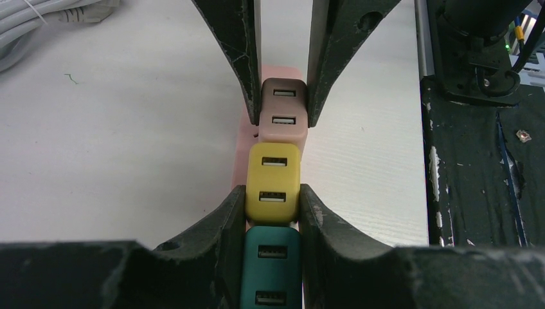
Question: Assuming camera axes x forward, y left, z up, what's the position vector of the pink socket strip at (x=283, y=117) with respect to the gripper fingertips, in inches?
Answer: (-0.2, -0.2, 1.5)

